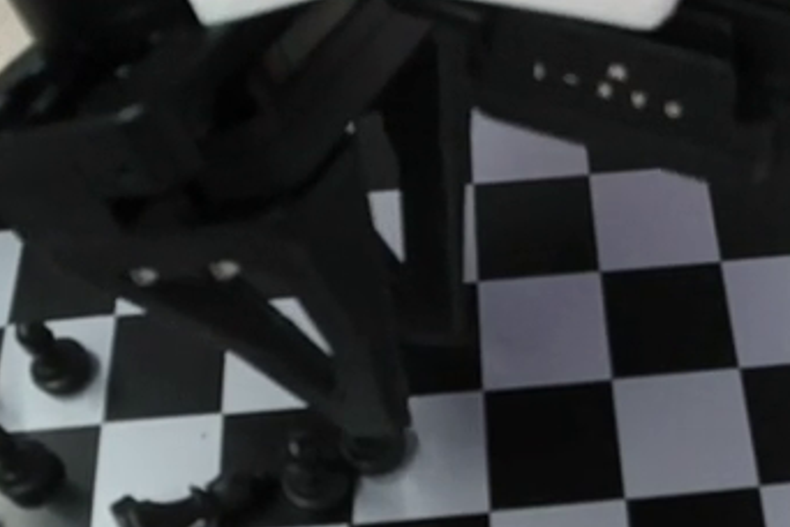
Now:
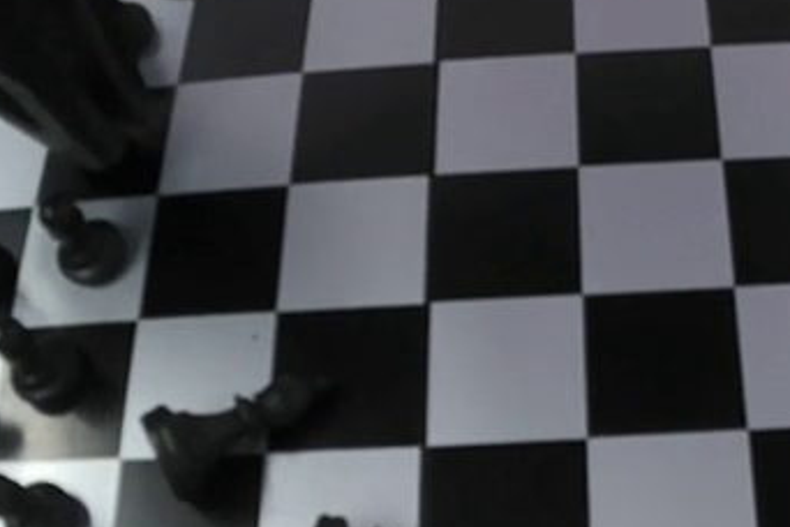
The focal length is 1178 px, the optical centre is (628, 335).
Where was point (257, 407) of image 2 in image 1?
[209, 495]
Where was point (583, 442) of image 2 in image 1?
[486, 515]
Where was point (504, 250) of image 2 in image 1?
[416, 356]
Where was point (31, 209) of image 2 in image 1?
[4, 328]
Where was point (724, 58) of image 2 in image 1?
[600, 185]
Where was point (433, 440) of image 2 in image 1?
[359, 518]
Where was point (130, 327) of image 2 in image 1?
[95, 429]
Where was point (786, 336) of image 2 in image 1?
[657, 419]
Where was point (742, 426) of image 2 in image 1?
[620, 496]
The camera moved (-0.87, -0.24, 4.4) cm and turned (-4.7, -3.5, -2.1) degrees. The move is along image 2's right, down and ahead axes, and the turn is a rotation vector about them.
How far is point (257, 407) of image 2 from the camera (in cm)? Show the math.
In image 1: (209, 495)
Lens distortion: too large to triangulate
Estimated depth: about 22.4 cm
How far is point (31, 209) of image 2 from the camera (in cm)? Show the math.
In image 1: (4, 328)
Lens distortion: too large to triangulate
Estimated depth: about 25.7 cm
